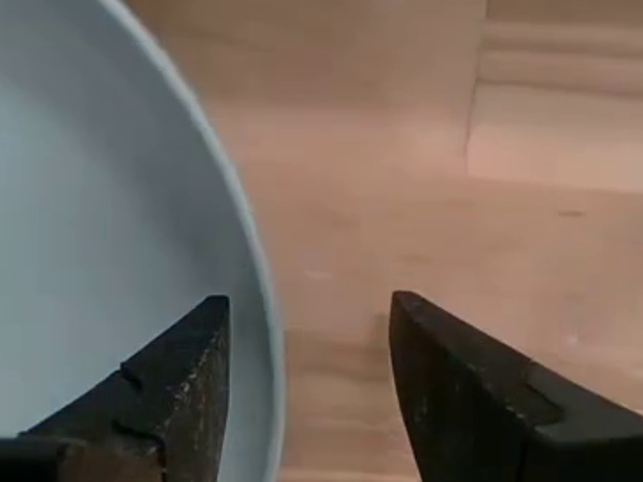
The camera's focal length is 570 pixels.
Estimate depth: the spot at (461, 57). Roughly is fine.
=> 11 cm.
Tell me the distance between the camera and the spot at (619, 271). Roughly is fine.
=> 13 cm.
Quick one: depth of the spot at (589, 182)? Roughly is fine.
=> 12 cm.
